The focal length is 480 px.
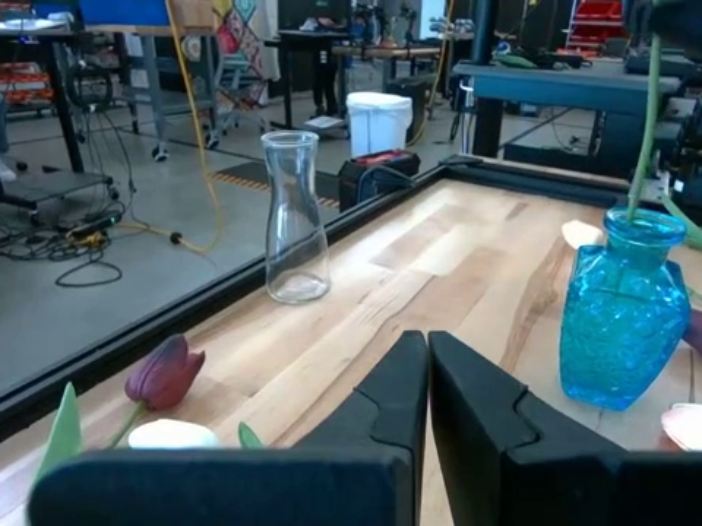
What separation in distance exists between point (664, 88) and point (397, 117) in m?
2.29

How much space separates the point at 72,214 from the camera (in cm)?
283.8

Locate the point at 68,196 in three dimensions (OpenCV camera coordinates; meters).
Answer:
(-1.772, -0.418, 3.088)

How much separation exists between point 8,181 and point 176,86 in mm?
1640

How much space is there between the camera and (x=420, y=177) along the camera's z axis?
0.72 m

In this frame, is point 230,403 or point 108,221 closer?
point 230,403

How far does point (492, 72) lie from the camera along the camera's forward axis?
101.9cm

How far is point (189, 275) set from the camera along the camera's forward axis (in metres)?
2.23

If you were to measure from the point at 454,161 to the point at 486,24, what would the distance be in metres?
0.46

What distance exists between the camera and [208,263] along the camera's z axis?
2.33 m

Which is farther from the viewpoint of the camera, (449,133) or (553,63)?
(449,133)

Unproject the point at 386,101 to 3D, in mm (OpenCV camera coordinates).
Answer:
(237, -1048, 3069)

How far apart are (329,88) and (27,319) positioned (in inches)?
138.81

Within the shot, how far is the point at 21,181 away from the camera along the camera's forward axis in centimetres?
304.1

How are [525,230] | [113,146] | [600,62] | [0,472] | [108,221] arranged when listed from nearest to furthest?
1. [0,472]
2. [525,230]
3. [600,62]
4. [108,221]
5. [113,146]

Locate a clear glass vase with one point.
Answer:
(294, 216)

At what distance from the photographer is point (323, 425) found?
0.209 ft

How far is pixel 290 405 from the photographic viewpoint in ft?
1.03
